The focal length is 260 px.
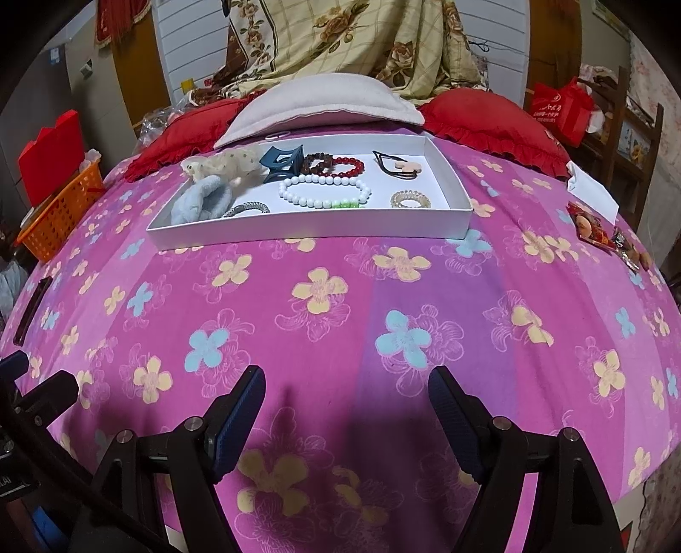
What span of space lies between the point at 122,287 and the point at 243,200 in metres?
0.181

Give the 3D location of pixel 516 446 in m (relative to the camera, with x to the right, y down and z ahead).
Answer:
(0.051, 0.043, 0.056)

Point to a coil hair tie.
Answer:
[412,195]

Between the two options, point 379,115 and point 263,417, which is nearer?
point 263,417

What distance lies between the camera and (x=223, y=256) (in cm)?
22.9

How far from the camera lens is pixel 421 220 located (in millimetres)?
208

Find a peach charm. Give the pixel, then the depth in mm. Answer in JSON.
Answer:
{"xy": [398, 166], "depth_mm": 308}

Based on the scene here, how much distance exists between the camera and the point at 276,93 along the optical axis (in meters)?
0.420

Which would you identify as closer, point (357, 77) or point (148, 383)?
point (148, 383)

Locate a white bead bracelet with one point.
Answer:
(324, 192)

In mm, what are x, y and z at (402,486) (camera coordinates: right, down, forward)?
(31, 97, 110)

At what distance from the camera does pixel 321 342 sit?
0.168 metres

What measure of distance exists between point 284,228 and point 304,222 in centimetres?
2.1

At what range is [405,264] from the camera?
8.07 inches

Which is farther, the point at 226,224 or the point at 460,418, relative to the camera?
the point at 226,224

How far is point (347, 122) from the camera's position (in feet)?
1.444

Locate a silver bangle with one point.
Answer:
[249,206]

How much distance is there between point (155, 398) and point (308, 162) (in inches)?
12.80

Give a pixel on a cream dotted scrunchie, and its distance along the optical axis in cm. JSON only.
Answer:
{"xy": [221, 164], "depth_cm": 25.9}

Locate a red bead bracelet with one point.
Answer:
(341, 164)

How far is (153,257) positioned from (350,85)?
18.78 inches

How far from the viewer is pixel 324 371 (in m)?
0.155

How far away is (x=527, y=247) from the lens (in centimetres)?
20.9
